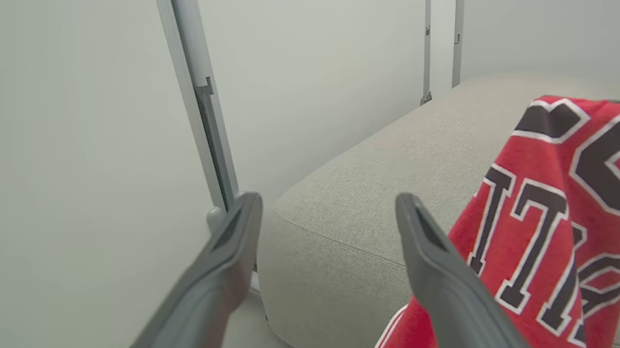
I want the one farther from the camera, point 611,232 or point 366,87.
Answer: point 366,87
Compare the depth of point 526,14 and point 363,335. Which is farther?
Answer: point 526,14
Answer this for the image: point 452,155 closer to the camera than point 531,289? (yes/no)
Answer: no
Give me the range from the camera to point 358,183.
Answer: 51.6 centimeters
